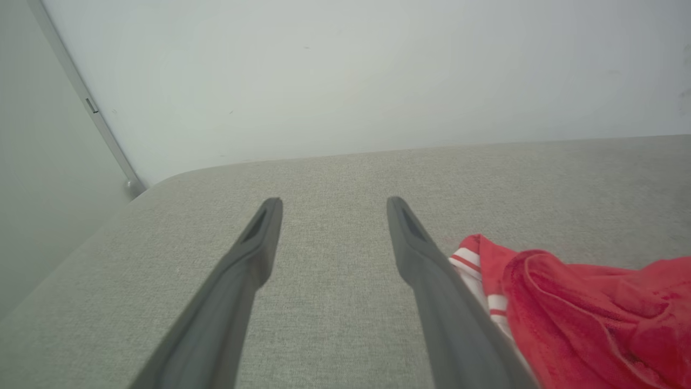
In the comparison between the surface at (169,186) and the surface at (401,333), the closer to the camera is the surface at (401,333).
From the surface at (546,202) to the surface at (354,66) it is 438 mm.
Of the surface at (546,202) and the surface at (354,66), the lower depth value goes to the surface at (546,202).
